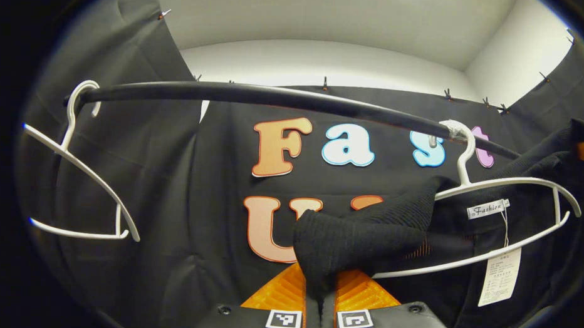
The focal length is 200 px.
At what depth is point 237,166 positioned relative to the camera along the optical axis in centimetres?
94.0

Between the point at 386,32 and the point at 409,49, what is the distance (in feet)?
1.209

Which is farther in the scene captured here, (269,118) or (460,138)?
(269,118)

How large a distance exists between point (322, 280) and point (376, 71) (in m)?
1.877

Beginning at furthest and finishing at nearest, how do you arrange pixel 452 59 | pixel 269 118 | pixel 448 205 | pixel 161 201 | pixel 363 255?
1. pixel 452 59
2. pixel 269 118
3. pixel 161 201
4. pixel 448 205
5. pixel 363 255

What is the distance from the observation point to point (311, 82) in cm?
115.9

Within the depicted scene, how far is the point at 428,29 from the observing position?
1.175 m

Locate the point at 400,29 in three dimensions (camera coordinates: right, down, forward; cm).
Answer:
(98.8, -151.0, 130.0)

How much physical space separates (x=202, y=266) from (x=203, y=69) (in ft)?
5.893

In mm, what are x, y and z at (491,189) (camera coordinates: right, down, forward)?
(214, 34, 134)

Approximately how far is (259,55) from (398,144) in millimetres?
1544

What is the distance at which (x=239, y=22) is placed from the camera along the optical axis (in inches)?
56.96

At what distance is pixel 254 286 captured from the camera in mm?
742

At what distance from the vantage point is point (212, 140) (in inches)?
38.90

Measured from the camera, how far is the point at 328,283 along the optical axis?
0.091 m

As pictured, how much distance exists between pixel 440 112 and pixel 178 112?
1.366 meters

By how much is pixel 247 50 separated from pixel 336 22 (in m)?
0.915

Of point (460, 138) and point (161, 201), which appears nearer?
point (460, 138)

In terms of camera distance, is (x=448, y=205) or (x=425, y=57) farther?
(x=425, y=57)

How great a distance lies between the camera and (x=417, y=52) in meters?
1.535

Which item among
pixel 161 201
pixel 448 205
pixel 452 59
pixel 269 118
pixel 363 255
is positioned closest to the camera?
pixel 363 255

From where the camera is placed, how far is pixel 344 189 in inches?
31.09

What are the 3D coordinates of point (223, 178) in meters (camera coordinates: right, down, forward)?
(-0.342, 0.082, 0.952)
